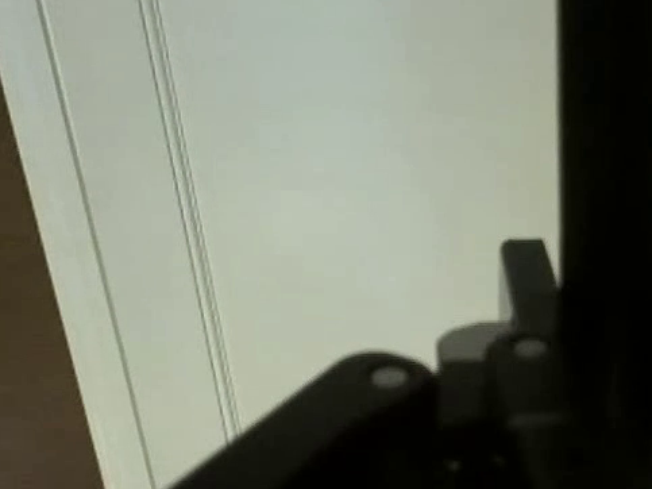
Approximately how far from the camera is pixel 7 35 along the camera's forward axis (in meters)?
0.88

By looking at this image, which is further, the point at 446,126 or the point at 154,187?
the point at 154,187

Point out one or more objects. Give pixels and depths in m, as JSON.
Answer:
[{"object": "pole", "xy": [617, 3], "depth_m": 0.126}]

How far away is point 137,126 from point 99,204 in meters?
0.09

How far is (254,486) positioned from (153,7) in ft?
2.42

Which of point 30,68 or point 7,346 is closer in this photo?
point 30,68

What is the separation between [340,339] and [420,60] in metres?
0.26

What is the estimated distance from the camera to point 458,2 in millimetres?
676

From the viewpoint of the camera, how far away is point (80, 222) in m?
0.92

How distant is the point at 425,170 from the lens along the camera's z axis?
2.432 ft

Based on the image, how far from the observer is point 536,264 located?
0.499 feet

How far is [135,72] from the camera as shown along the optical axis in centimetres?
83.1

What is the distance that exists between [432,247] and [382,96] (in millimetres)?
124

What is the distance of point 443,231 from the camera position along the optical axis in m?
0.75

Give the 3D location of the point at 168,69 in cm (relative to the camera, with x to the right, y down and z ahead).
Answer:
(-12.7, -14.3, 81.5)

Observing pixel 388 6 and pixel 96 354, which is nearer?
pixel 388 6

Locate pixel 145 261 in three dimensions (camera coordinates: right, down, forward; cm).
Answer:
(-16.0, 1.4, 90.8)

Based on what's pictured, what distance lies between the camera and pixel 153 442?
3.263 ft
